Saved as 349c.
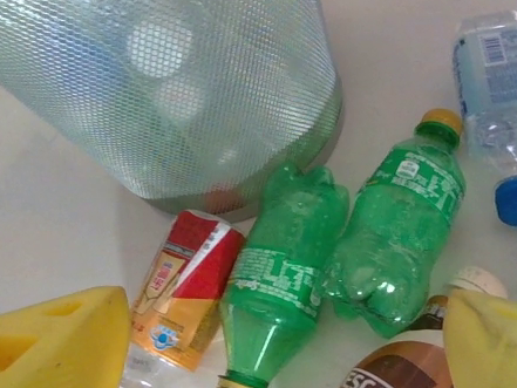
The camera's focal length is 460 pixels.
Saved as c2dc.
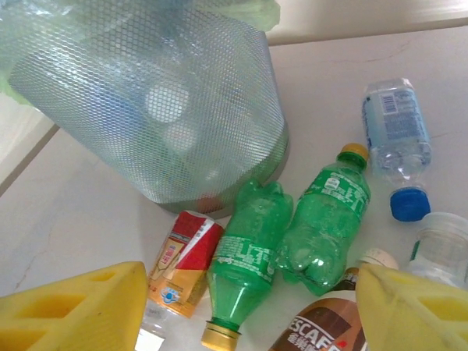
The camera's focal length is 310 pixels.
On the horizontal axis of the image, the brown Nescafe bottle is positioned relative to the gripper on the right.
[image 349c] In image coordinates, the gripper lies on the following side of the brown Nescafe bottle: left.
